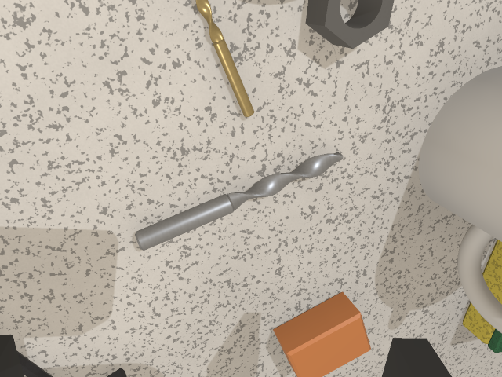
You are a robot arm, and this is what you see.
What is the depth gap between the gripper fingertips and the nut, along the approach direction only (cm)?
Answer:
7.1 cm
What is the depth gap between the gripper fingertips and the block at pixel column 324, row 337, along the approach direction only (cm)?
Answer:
6.3 cm
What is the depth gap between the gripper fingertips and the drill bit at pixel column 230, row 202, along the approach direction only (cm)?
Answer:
5.9 cm
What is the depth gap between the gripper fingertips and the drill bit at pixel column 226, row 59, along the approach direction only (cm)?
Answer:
6.1 cm
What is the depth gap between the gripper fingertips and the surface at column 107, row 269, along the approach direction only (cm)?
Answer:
5.3 cm
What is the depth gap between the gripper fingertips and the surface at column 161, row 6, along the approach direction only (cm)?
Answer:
5.9 cm
